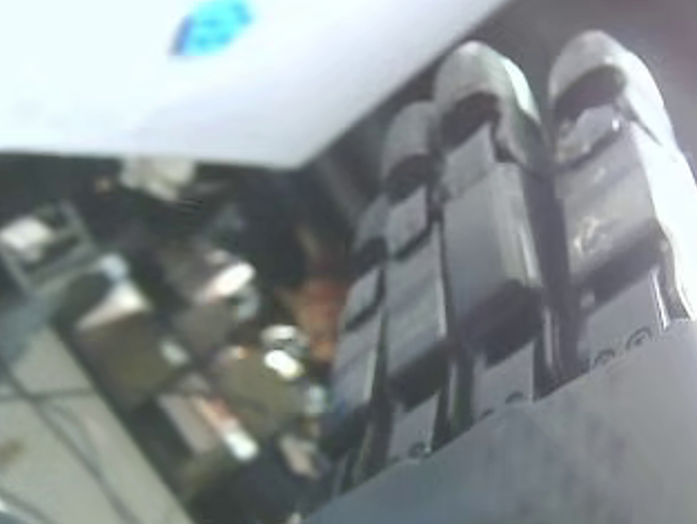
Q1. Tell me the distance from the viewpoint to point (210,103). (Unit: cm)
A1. 55.2 cm.

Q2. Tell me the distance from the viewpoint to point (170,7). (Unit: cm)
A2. 41.3 cm.

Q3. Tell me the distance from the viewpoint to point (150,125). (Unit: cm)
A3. 51.7 cm.

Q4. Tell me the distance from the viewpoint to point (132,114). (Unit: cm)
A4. 48.8 cm.

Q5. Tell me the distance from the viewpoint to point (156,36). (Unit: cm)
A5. 42.8 cm.

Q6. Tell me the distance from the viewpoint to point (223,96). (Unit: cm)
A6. 55.6 cm.

